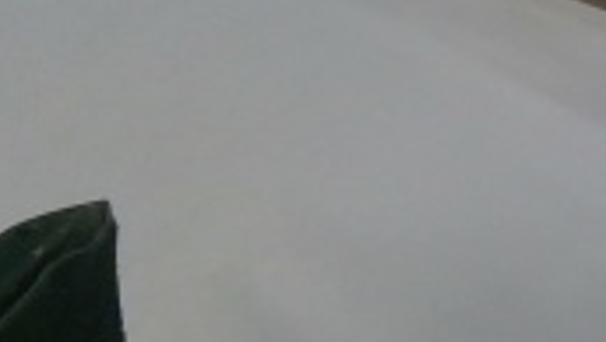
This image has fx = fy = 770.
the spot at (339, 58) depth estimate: 9.9 in
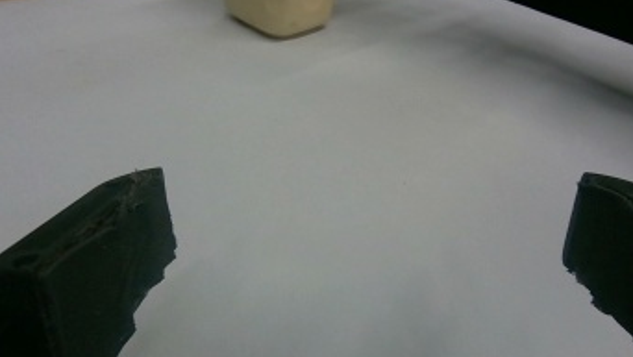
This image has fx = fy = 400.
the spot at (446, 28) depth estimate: 17.2 in
